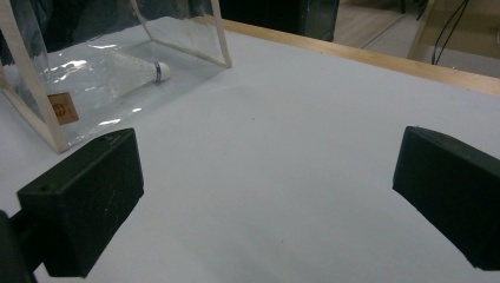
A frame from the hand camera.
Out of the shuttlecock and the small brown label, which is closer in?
Pretty sure it's the small brown label.
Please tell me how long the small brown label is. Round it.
It comes to about 3 centimeters.
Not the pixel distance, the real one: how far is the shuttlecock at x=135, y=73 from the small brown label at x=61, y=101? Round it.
approx 14 centimeters
